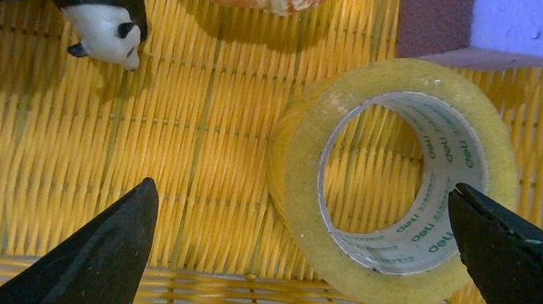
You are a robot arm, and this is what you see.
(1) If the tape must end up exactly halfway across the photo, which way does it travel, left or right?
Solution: left
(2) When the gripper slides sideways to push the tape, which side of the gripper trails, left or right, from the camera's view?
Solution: left
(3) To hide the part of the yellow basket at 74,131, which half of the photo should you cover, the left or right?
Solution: left
